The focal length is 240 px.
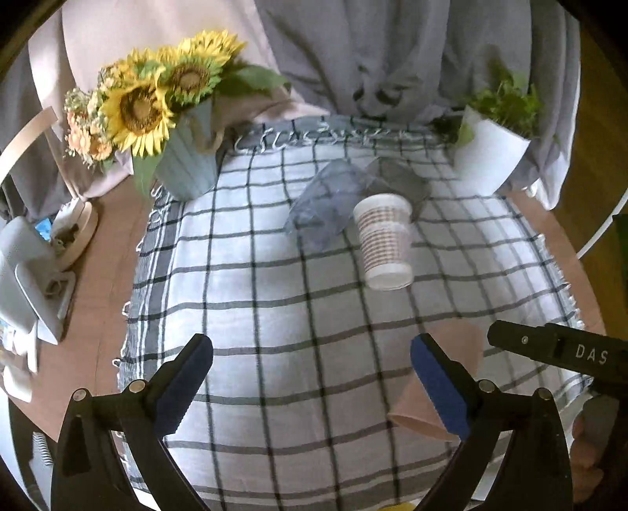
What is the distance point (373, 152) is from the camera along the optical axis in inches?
16.71

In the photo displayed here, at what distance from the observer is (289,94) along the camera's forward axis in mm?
415

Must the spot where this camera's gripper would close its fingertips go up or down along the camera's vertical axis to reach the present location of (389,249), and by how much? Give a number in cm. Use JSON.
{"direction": "up", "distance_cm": 5.2}

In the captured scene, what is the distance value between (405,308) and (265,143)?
38.9 cm

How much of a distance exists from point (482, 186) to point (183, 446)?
606 millimetres

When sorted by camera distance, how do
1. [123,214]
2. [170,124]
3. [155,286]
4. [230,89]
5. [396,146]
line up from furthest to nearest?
1. [396,146]
2. [123,214]
3. [230,89]
4. [155,286]
5. [170,124]

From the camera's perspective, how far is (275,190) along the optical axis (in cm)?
36.5

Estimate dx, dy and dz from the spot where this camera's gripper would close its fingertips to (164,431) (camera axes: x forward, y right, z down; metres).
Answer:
(-0.075, -0.049, 0.020)

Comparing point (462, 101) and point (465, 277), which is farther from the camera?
point (462, 101)

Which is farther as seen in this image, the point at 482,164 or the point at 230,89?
the point at 482,164

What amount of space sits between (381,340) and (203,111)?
0.363 metres

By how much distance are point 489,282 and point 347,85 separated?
417mm

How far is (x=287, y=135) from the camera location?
427 millimetres

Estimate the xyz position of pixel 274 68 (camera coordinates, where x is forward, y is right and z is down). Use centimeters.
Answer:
(36.6, -7.3, -40.2)

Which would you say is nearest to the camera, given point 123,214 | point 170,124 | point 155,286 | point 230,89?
point 170,124

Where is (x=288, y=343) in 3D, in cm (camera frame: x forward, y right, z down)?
(23.9, -2.3, 7.9)

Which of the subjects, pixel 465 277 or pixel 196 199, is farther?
pixel 196 199

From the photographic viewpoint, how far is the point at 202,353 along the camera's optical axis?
9.3 cm

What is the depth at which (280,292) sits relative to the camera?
0.887ft

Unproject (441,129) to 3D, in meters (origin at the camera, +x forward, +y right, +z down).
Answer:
(0.420, 0.295, -0.308)

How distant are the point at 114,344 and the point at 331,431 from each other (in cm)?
29.0

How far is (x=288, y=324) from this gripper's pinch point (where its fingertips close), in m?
0.125

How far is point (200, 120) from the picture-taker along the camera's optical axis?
0.261 m

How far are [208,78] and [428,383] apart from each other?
312mm

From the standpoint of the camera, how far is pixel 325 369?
0.737 ft

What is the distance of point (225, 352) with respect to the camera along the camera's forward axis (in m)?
0.232

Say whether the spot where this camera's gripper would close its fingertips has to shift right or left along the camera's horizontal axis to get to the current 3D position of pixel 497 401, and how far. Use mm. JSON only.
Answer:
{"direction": "right", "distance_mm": 62}
